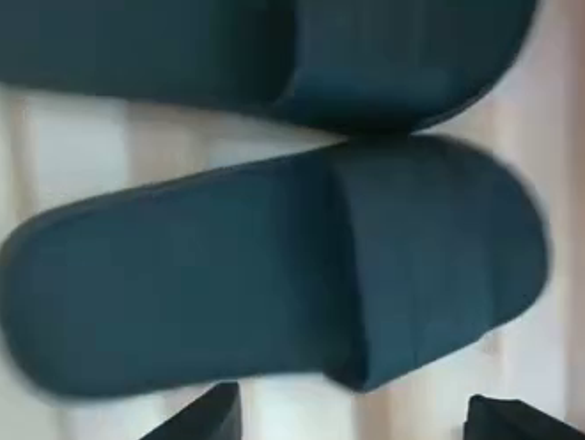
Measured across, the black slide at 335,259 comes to 9 centimetres.
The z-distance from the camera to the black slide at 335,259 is 22 centimetres.
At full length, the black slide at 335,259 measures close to 23 centimetres.
